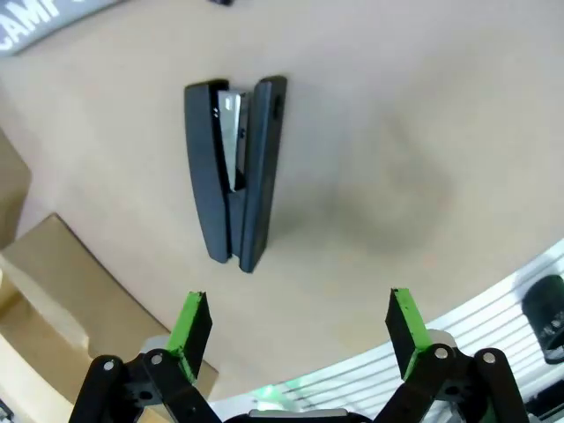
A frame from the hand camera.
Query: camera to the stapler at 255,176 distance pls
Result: roughly 183 mm
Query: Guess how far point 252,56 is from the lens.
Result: roughly 175 mm
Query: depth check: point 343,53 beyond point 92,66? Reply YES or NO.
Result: NO
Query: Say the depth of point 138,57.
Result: roughly 185 mm
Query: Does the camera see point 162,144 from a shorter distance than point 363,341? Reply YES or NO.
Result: YES
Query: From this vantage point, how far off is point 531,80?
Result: roughly 142 mm
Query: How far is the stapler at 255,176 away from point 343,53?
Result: roughly 88 mm
